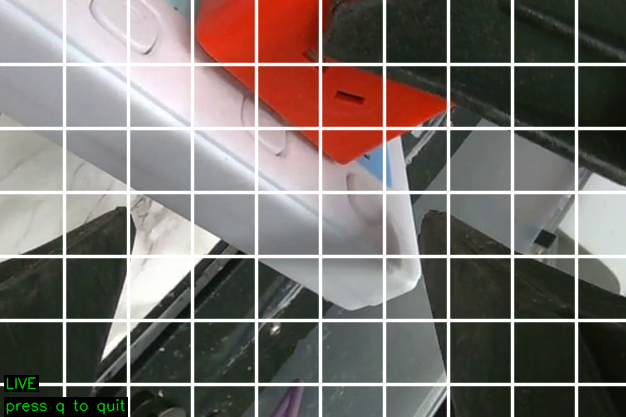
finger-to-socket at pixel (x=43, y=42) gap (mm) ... 82
